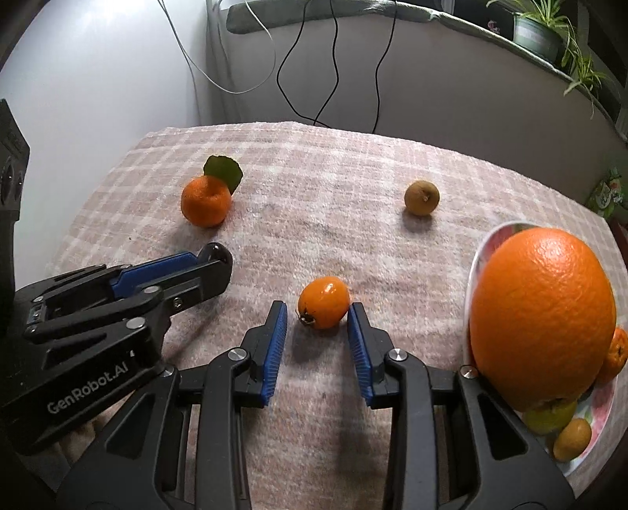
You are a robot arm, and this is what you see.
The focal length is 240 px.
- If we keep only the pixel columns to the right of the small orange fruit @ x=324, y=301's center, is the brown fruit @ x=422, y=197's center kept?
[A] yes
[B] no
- A
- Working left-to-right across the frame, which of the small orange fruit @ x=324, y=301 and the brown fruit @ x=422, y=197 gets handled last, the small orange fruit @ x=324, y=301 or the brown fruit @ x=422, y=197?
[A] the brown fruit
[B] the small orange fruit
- A
